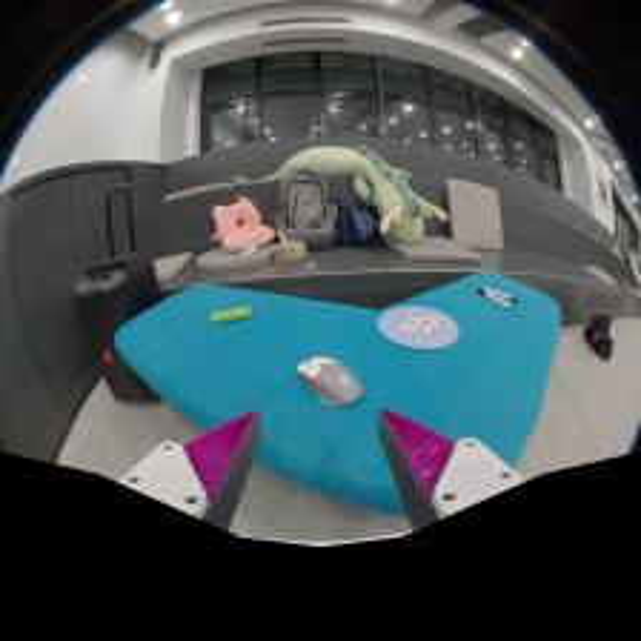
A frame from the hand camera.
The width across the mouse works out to 6.6 centimeters.
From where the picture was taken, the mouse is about 38.1 centimeters away.
